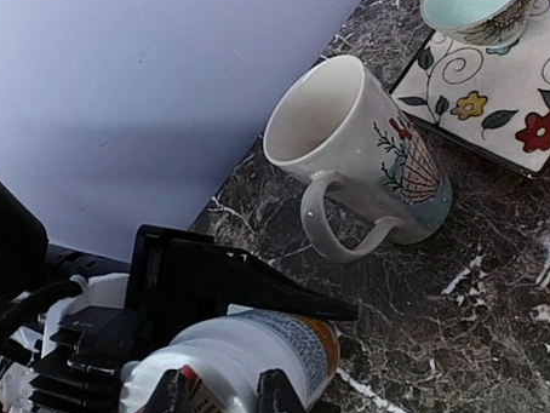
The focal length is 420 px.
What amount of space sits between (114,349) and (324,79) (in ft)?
0.817

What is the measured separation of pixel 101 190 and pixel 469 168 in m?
0.532

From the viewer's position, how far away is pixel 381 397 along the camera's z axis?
0.901 feet

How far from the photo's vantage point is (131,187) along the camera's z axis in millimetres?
637

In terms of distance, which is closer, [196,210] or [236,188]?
[236,188]

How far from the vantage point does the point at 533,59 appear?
0.297 m

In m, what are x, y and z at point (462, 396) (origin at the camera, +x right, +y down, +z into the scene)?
(0.123, 0.122, 0.232)

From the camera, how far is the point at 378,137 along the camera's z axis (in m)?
0.249

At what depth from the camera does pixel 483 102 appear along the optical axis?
1.061ft

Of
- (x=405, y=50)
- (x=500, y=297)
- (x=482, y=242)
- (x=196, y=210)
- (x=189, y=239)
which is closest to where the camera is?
(x=189, y=239)

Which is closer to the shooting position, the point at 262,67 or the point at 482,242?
the point at 482,242

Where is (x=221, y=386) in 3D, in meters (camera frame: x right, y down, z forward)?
(-0.012, 0.042, 0.090)

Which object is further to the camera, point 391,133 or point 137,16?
point 137,16

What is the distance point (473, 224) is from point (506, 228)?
2.9 cm

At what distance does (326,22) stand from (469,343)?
0.573 metres

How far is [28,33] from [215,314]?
540mm

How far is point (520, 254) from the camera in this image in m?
0.252

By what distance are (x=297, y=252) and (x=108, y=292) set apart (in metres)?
0.283

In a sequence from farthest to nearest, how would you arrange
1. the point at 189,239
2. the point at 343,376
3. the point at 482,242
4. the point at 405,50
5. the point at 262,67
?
the point at 262,67
the point at 405,50
the point at 343,376
the point at 482,242
the point at 189,239

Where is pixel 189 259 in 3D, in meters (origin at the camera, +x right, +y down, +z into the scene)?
(-0.037, 0.023, 0.177)

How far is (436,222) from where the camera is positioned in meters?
0.310

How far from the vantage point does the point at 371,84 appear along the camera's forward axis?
0.245 m

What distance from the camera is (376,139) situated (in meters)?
0.249
